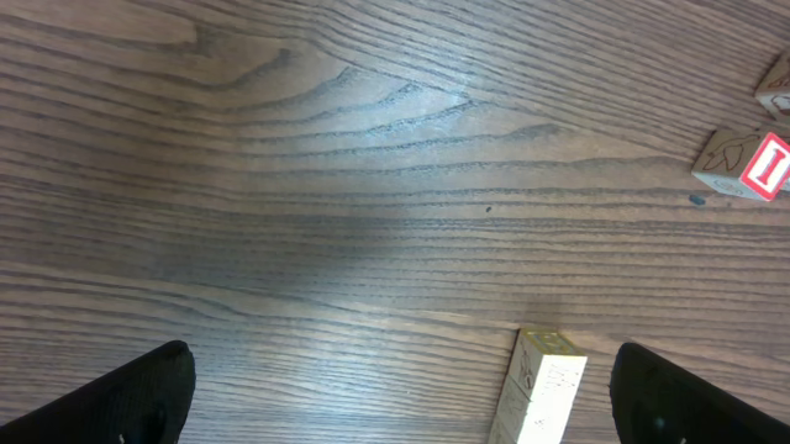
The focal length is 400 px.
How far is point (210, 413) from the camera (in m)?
0.221
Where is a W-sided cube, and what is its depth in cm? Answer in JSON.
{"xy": [742, 165], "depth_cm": 21.9}
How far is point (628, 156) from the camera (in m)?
0.235
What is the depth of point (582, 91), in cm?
21.9
